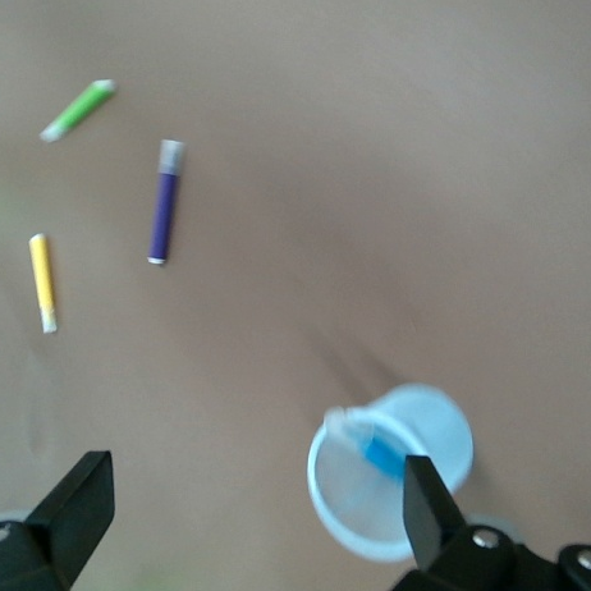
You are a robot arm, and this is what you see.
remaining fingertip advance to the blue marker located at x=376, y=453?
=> Around 0.154 metres.
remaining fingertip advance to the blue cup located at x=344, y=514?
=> Around 0.158 metres.
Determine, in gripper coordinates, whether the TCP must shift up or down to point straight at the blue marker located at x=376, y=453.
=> Down.
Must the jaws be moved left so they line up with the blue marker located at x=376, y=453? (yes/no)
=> No.
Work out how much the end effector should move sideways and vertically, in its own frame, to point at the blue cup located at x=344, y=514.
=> Right by 0.045 metres, down by 0.115 metres.
